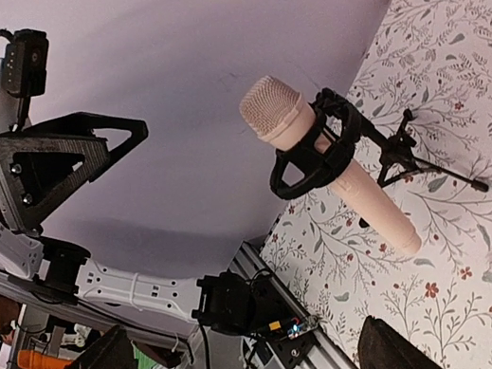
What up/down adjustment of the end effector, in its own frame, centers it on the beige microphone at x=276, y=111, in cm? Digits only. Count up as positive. 3.1
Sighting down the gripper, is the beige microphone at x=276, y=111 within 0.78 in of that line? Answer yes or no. no
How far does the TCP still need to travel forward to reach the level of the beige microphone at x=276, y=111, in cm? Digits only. 16.8
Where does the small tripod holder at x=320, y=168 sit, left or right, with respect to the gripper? right
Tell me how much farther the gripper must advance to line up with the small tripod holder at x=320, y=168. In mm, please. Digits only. 158
